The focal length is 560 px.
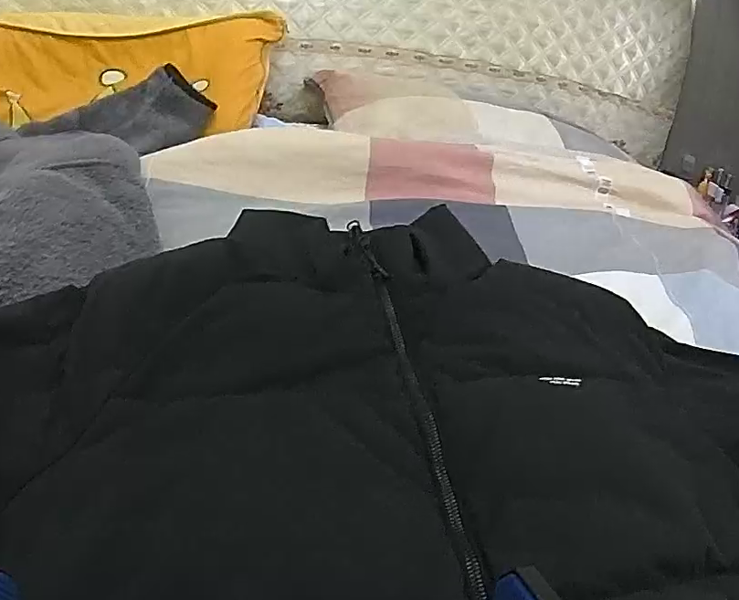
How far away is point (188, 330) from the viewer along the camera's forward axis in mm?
340

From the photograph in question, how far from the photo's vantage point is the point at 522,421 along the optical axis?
317 millimetres

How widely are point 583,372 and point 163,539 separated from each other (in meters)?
0.290

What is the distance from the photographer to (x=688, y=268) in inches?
26.38

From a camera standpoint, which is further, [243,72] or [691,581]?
[243,72]

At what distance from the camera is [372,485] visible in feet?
0.886

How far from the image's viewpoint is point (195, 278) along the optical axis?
368mm

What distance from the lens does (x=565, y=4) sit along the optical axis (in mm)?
1031

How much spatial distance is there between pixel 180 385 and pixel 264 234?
16.7cm

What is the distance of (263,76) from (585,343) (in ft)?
2.358

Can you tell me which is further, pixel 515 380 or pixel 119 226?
pixel 119 226

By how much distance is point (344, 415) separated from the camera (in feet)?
1.020

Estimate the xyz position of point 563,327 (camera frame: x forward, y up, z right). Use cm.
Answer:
(41.1, -1.6, 14.8)

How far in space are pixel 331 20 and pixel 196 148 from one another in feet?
1.688

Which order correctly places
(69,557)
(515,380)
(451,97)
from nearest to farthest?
(69,557)
(515,380)
(451,97)

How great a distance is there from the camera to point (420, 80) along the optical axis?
105.8cm

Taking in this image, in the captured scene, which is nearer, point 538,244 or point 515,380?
point 515,380

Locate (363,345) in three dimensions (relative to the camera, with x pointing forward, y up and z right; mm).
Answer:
(363, -29, -4)

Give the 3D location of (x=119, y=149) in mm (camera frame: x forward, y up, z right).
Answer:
(527, 165, -247)

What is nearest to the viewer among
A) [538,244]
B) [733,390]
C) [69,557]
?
[69,557]

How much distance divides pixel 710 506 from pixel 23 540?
1.274ft

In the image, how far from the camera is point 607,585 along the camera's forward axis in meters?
0.227

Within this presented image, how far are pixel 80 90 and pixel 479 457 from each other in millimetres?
854
